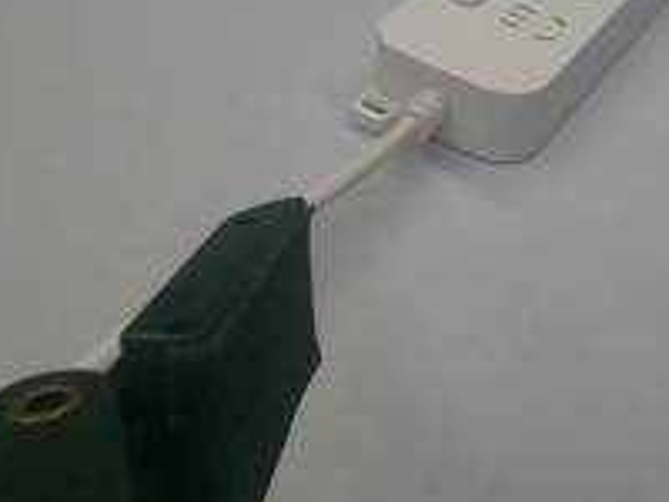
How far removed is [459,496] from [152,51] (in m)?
0.212

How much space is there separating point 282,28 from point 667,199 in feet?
0.566

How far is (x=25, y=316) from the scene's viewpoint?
217 millimetres

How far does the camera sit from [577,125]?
264 millimetres

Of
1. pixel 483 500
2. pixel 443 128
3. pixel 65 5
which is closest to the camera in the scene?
pixel 483 500

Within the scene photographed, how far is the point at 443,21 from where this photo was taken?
255mm

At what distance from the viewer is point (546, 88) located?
0.233 meters

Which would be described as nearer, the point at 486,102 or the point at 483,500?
the point at 483,500

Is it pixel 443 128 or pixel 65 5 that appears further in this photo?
pixel 65 5

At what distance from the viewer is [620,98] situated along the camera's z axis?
27.4cm

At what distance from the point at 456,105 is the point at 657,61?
0.371 feet

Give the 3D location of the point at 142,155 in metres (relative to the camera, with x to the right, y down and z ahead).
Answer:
(-0.064, -0.033, 0.260)

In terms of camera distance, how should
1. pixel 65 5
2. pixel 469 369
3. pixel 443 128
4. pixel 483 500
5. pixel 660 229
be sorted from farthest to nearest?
1. pixel 65 5
2. pixel 443 128
3. pixel 660 229
4. pixel 469 369
5. pixel 483 500

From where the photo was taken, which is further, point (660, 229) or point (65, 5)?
point (65, 5)

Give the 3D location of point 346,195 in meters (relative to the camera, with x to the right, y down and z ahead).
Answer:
(0.005, -0.019, 0.244)

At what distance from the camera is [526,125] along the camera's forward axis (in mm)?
238

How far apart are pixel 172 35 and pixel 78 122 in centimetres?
6.0

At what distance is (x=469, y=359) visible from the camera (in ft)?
0.658

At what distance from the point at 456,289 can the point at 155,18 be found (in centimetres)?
18.5

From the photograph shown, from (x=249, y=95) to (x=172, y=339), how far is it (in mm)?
223

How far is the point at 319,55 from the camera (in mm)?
296

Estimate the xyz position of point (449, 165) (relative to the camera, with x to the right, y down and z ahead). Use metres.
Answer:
(0.041, -0.030, 0.252)

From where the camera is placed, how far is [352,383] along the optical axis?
19.8 cm
